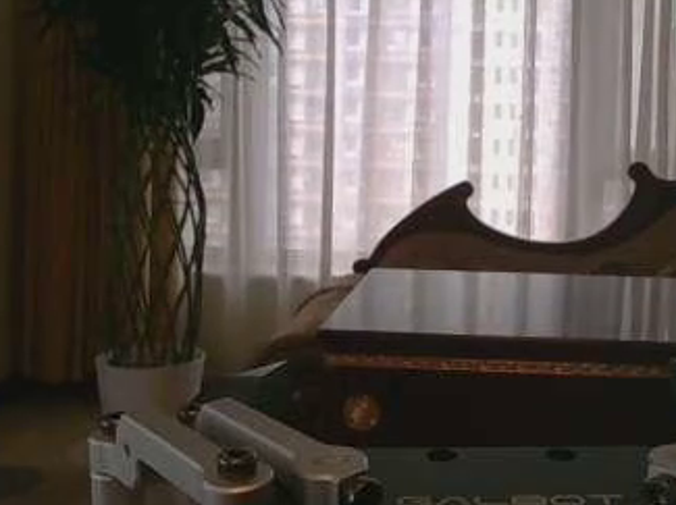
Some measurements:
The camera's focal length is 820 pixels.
Where along the depth axis is the point at (633, 335), counting from the camera?
[A] 2 ft
[B] 3 ft
[C] 5 ft
[D] 9 ft
[B] 3 ft
Is the point at (654, 117) or the point at (593, 358) the nearer one?
[A] the point at (593, 358)
[B] the point at (654, 117)
[A] the point at (593, 358)
Which object lies further away from the lens, the point at (375, 104) or the point at (5, 487)?
[A] the point at (375, 104)
[B] the point at (5, 487)
[A] the point at (375, 104)
